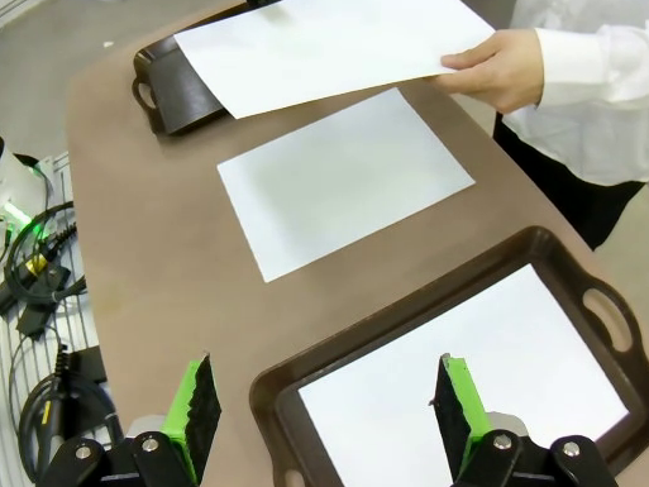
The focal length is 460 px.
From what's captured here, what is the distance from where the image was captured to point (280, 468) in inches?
16.10

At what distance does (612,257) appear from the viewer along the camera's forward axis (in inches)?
54.05

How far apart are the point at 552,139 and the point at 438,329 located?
0.39 metres

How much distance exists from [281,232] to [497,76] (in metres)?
0.32

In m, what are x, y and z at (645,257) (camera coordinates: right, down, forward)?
(1.149, 0.054, 1.349)

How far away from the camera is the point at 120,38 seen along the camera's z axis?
259.5 cm

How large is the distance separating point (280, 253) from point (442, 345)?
0.732 feet

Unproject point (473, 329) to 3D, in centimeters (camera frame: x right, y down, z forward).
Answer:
(16.1, 9.3, 46.9)

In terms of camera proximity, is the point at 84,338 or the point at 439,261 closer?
the point at 439,261

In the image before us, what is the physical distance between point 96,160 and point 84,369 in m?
0.35

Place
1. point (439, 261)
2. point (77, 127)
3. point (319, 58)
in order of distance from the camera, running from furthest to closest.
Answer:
point (77, 127) → point (439, 261) → point (319, 58)

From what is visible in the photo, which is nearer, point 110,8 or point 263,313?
point 263,313

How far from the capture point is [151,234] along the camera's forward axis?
60.5 cm

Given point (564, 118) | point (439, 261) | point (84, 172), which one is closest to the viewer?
point (439, 261)

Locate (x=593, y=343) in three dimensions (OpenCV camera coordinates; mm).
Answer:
(296, 111, 434)

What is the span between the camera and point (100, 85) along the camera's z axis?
0.81 metres

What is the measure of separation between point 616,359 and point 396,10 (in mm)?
454

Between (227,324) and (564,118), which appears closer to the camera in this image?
(227,324)

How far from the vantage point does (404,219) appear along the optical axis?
1.824 feet

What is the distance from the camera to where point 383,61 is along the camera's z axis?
16.43 inches

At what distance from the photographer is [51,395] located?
60.6 cm

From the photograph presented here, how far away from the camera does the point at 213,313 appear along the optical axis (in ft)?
1.75

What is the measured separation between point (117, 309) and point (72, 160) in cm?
33.2
